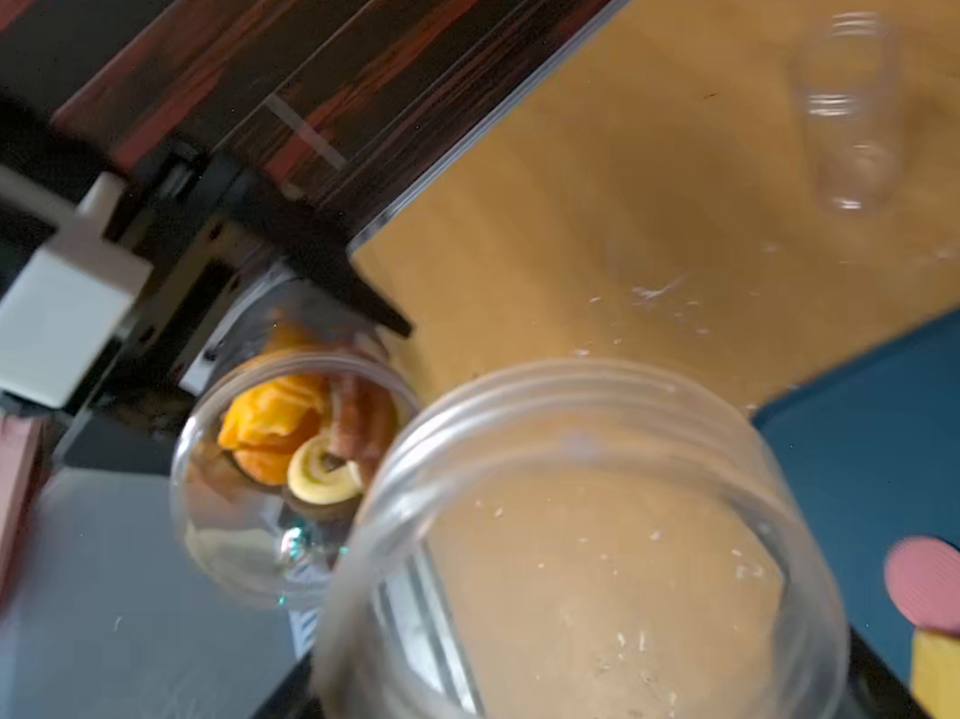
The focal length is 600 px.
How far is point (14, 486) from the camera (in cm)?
75.9
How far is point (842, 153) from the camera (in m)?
0.398
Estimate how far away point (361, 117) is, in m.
0.703
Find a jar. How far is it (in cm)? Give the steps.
Location: (581, 641)
Edge pixels: (328, 589), (838, 597)
Apparent size = √((838 - 328)² + (597 - 589)²) = 510 px
Real size ≈ 6.0 cm
Distance = focal length · real size / apparent size = 600 · 6.0 / 510 = 7.1 cm
